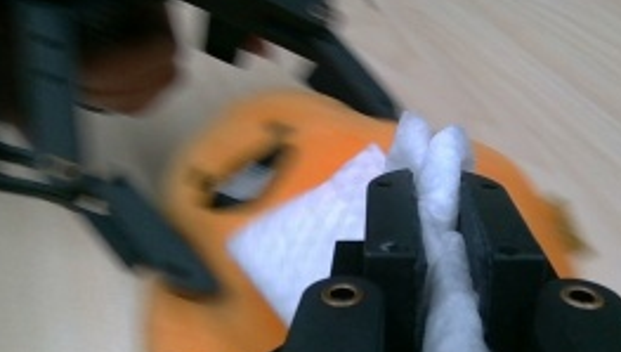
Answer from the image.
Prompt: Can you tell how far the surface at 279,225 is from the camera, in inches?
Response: 4.7 inches

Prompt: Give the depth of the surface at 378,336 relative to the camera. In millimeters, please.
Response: 62 millimeters

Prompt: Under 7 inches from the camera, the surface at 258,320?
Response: yes

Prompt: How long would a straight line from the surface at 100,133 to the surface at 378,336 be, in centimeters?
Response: 27.0 centimeters

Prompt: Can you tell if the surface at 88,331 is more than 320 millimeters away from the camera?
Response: no

